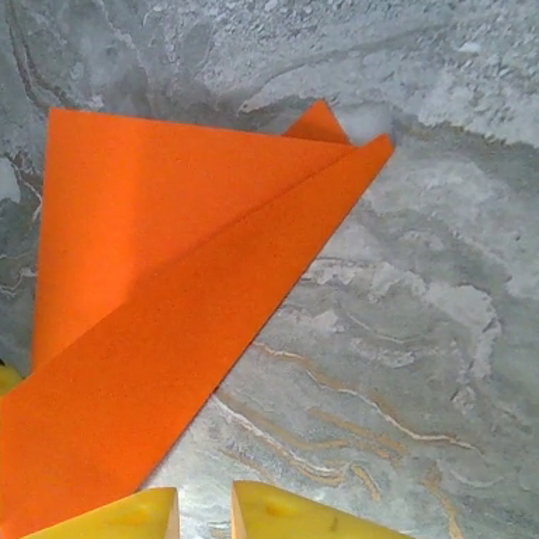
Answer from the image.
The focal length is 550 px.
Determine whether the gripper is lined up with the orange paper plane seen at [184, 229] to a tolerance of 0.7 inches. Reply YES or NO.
NO
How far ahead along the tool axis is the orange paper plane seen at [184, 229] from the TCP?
About 6.7 centimeters
